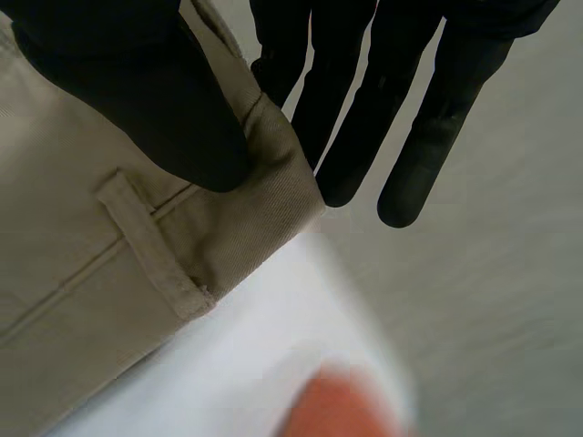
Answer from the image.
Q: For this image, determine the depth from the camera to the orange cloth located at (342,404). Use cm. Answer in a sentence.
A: Seen from the camera, the orange cloth located at (342,404) lies at a depth of 38.7 cm.
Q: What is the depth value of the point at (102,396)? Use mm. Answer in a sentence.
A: In camera coordinates, the point at (102,396) has a depth of 243 mm.
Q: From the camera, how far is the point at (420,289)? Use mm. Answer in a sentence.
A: Along the camera's viewing axis, the point at (420,289) is 603 mm out.
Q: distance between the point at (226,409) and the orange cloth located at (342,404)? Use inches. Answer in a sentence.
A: The distance separating the point at (226,409) and the orange cloth located at (342,404) is roughly 5.4 in.
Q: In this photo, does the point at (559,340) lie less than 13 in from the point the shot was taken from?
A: no
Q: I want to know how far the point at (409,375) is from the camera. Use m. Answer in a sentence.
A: In camera coordinates, the point at (409,375) has a depth of 0.633 m.
